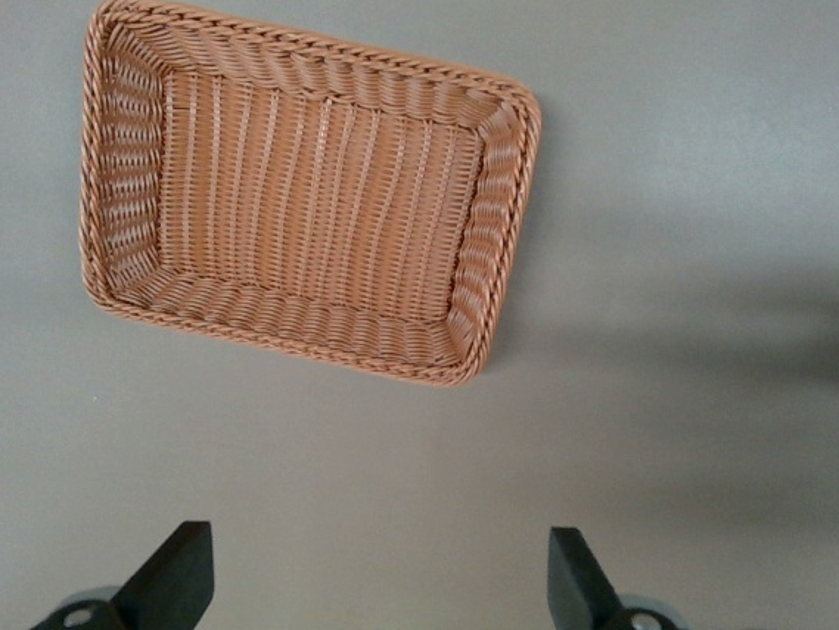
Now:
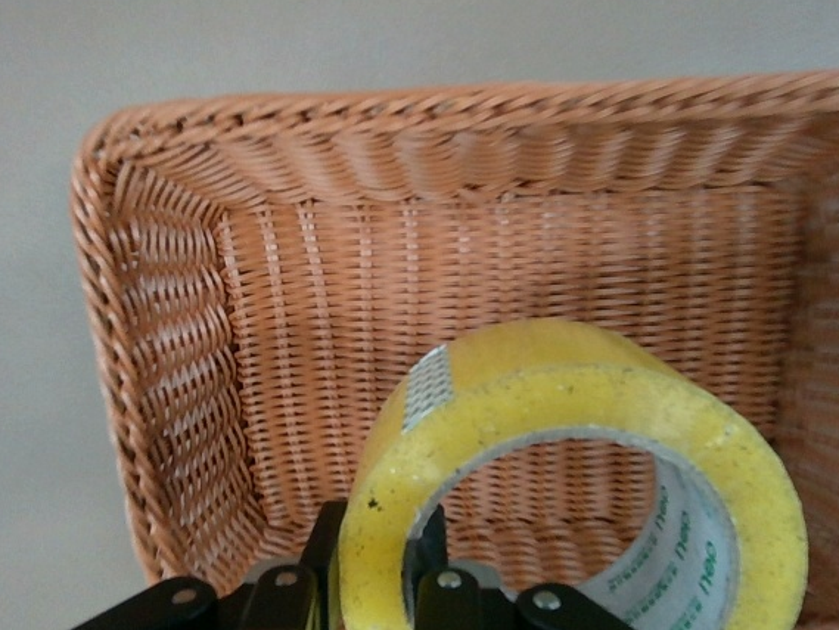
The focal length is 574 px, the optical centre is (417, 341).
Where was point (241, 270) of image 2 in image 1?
[174, 106]
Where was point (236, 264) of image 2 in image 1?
[172, 102]
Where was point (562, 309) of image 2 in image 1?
[349, 174]
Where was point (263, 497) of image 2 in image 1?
[160, 249]
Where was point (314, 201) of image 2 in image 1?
[223, 77]
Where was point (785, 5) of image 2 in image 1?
[488, 34]
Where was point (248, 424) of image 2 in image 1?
[161, 201]
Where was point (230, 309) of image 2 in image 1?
[163, 128]
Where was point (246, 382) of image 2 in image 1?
[165, 175]
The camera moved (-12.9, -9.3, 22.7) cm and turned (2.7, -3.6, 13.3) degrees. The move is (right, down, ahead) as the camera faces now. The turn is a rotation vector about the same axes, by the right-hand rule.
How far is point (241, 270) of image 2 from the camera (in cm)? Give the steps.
Same point in image 1: (174, 106)
Lens distortion: small
Corrected for the turn = (174, 106) rotated by (-2.7, 3.6, -13.3) degrees = (177, 198)
Parallax in y = 198 − 270 = -72 px
Pixels from centre = 198 − 341 = -143 px
Depth = (focal length × move down − pixels from centre × move ahead) ÷ parallax = (574 × (-9.3) − (-143) × 22.7) ÷ (-72) = (-5338.2 − (-3246.1)) ÷ (-72) = -2092.1 ÷ (-72) = 29.1 cm
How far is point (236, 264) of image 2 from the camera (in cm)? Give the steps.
Same point in image 1: (172, 102)
Lens distortion: small
Corrected for the turn = (172, 102) rotated by (-2.7, 3.6, -13.3) degrees = (174, 194)
Parallax in y = 194 − 264 = -70 px
Pixels from centre = 194 − 341 = -147 px
Depth = (focal length × move down − pixels from centre × move ahead) ÷ parallax = (574 × (-9.3) − (-147) × 22.7) ÷ (-70) = (-5338.2 − (-3336.9)) ÷ (-70) = -2001.3 ÷ (-70) = 28.6 cm
